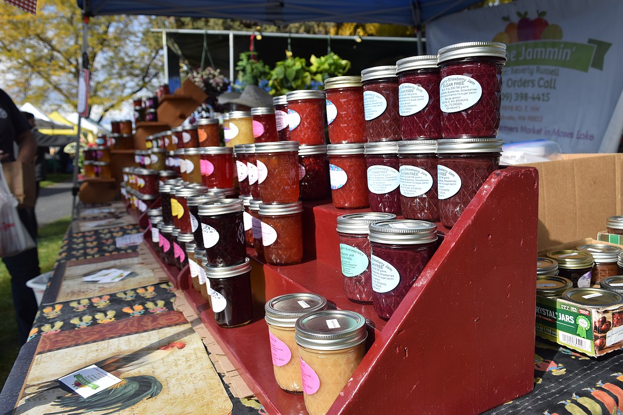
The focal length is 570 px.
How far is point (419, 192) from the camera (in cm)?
67.2
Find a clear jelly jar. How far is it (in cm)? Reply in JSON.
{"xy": [285, 334], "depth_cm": 63.8}
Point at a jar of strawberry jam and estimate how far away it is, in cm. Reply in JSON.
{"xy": [398, 259], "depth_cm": 59.1}
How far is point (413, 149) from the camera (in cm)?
66.3
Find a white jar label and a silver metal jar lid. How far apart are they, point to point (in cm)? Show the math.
White jar label: pixel (458, 92), depth ~ 61.5 cm
Silver metal jar lid: pixel (330, 330), depth ~ 57.6 cm
Offset in the image plane ~ 28.4 cm
Depth offset = 61.5 - 57.6 = 3.9 cm
Distance = sqrt(offset in the image plane**2 + depth offset**2) = sqrt(28.4**2 + 3.9**2) = 28.7 cm
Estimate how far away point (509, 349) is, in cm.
61.0
